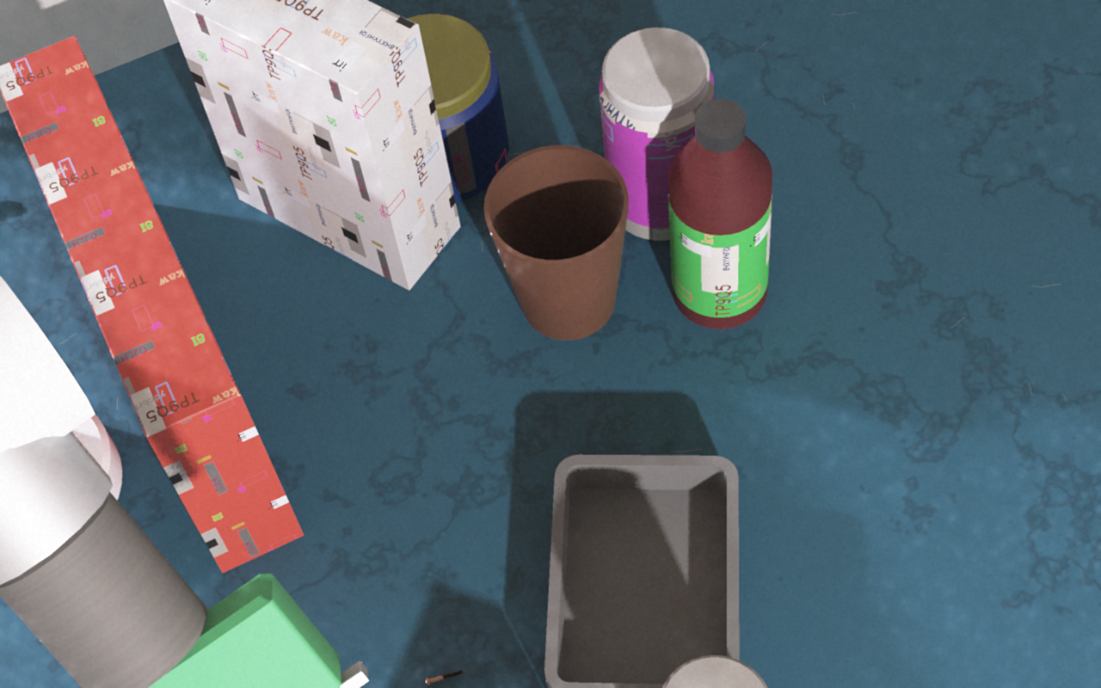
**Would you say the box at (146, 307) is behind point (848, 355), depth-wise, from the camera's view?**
no

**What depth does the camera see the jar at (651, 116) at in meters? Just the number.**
1.16

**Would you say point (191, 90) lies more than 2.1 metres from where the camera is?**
no

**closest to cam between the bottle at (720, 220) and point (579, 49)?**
bottle at (720, 220)

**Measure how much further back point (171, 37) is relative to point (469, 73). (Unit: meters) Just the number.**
0.37

